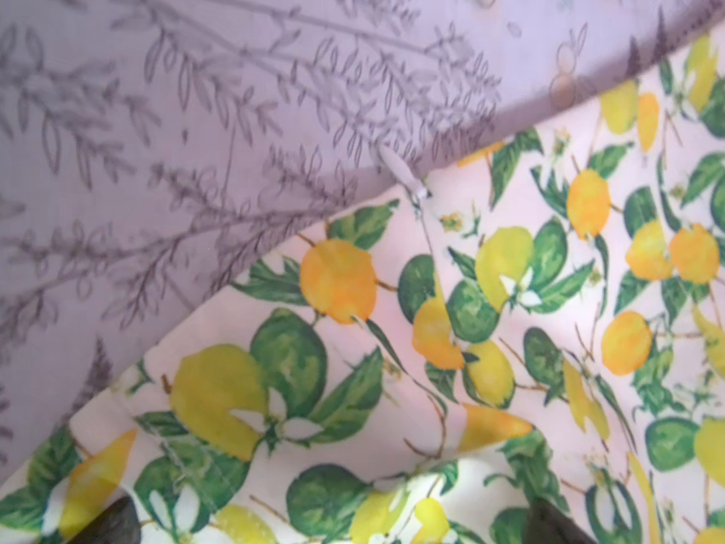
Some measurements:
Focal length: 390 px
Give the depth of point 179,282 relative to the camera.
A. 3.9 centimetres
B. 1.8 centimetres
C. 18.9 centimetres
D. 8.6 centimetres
D.
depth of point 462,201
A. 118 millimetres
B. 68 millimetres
A.
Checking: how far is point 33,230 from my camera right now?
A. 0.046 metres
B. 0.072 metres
B.
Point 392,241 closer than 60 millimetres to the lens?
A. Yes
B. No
B.
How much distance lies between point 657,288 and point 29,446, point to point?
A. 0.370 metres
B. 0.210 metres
B.
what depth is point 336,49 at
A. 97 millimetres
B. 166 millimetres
A.
